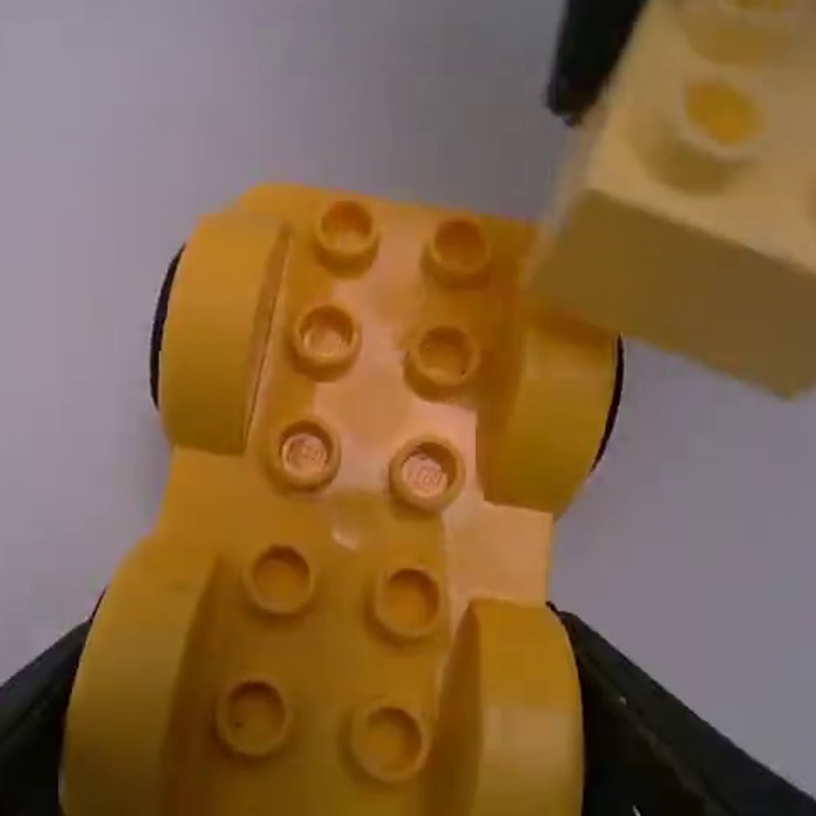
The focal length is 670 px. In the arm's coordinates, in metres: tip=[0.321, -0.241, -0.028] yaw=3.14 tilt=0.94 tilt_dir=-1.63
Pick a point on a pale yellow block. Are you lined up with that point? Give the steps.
Pale yellow block: at (717, 216)
Spot straight below the gripper: (322, 654)
Offset right in the picture: about 0.031 m
Offset up in the picture: about 0.029 m
Picture right, in the arm's axes = (cos(yaw), sin(yaw)) = (cos(3.14), sin(3.14)) = (-1.000, 0.002)
Picture up, in the arm's axes = (-sin(yaw), cos(yaw)) = (-0.002, -1.000)
Move = offset right * picture right + offset up * picture up = 0.031 * (-1.000, 0.002) + 0.029 * (-0.002, -1.000) = (-0.031, -0.029) m
New position = tip + move = (0.321, -0.241) + (-0.031, -0.029) = (0.290, -0.270) m
Distance to move = sqrt((-0.031)^2 + (-0.029)^2) = 0.042 m
Lined up (within 0.02 m)? 0.042 >= 0.02, so no
